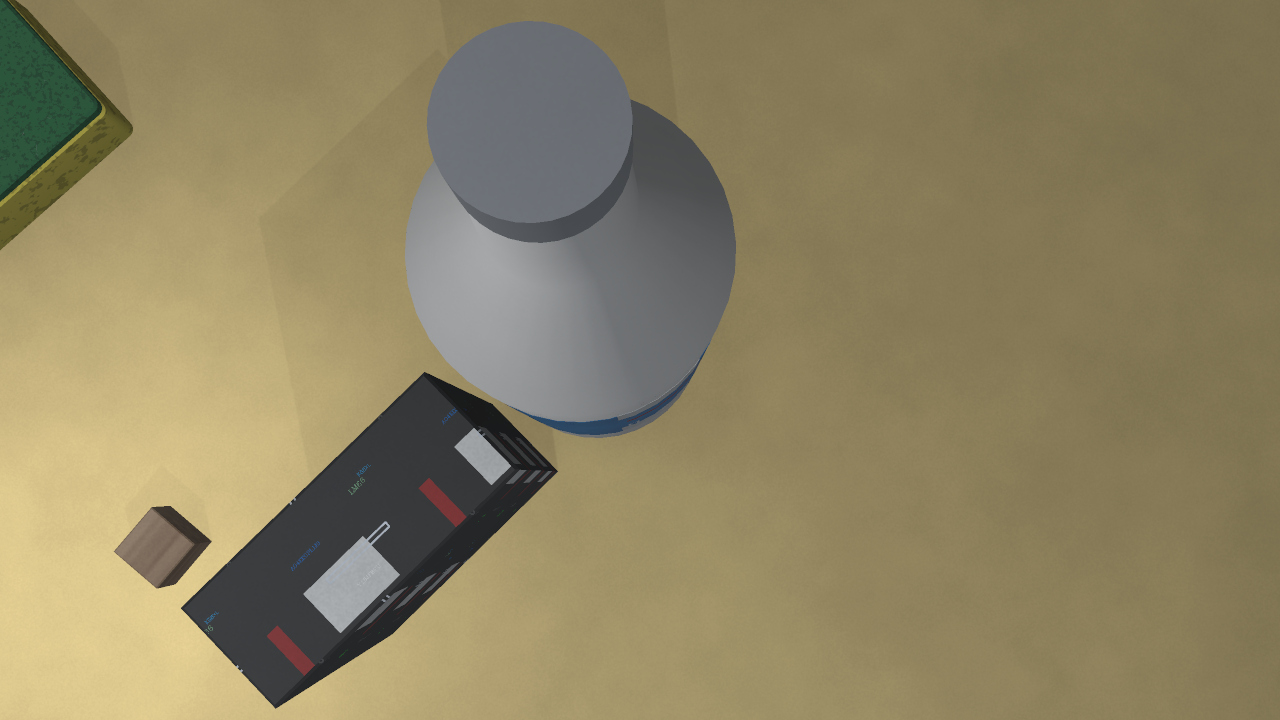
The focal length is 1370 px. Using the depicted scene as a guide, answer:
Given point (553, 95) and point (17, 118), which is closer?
point (553, 95)

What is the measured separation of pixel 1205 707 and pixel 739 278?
22.6 centimetres

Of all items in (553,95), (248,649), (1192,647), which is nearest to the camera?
(553,95)

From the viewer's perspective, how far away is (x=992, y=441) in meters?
0.496

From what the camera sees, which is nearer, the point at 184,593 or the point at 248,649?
the point at 248,649

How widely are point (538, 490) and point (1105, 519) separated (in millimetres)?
204

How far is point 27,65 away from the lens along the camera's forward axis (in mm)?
471

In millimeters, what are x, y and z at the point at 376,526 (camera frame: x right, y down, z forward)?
(-65, 41, 337)

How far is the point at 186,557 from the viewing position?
47.8 cm

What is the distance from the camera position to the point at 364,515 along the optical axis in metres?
0.337

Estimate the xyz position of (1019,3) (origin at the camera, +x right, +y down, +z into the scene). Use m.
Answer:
(0.141, -0.132, 0.510)

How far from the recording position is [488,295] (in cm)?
27.4

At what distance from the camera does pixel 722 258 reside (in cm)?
30.6

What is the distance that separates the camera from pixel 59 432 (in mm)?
497

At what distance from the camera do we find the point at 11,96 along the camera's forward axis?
1.544 ft

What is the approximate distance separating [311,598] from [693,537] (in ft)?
0.613

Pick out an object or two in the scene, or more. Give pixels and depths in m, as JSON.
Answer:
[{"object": "box", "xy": [369, 538], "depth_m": 0.337}, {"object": "bottle", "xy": [565, 235], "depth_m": 0.213}]

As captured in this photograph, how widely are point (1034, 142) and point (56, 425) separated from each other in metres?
0.372
